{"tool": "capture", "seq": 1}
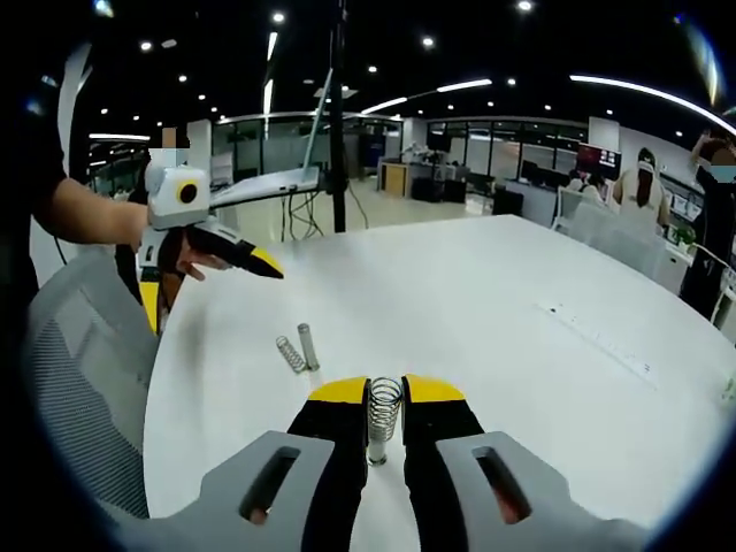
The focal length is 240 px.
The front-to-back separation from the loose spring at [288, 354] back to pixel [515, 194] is three hundred eighty-one centimetres.
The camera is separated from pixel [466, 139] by five hundred twelve centimetres.
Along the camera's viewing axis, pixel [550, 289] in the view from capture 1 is forty centimetres out.
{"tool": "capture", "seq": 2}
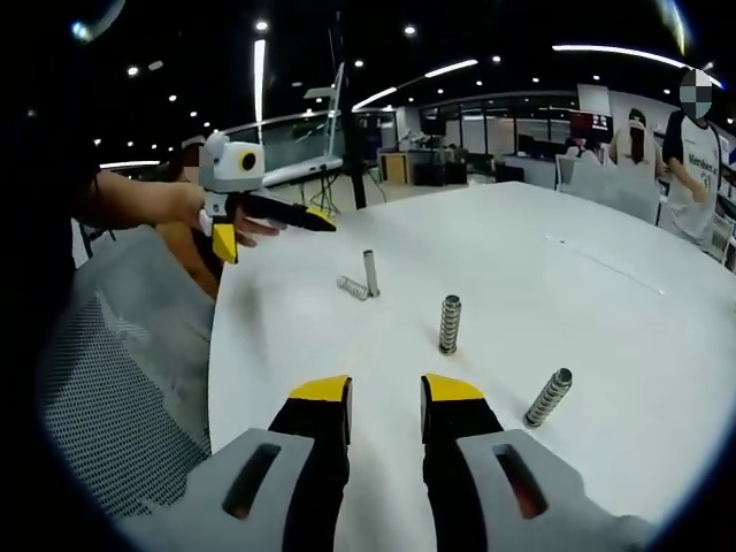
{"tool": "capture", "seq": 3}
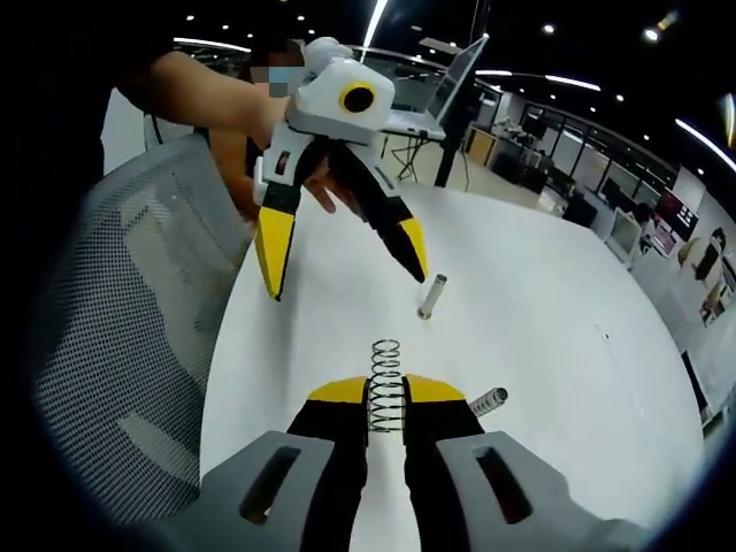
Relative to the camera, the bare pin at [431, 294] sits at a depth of twenty-five centimetres.
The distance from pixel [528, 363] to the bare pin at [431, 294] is fifteen centimetres.
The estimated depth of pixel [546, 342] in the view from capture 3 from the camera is twenty-six centimetres.
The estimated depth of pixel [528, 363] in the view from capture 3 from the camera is twenty-three centimetres.
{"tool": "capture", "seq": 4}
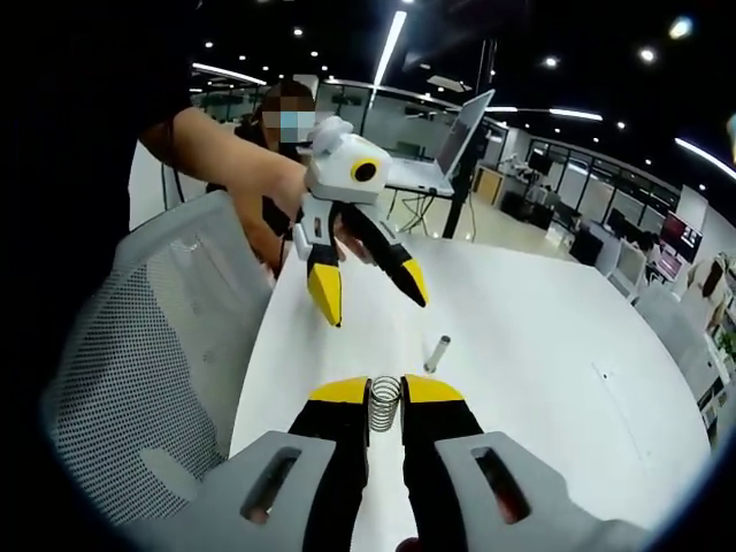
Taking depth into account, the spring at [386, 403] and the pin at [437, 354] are seventeen centimetres apart.
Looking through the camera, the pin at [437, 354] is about twenty-six centimetres away.
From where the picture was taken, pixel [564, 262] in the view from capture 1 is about fifty-two centimetres away.
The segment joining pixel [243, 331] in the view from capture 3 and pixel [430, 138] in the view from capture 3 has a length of forty-six centimetres.
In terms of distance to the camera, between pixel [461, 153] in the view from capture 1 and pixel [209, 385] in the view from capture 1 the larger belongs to pixel [461, 153] in the view from capture 1.
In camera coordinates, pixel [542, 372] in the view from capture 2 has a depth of sixteen centimetres.
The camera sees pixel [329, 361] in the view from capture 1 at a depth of twenty-five centimetres.
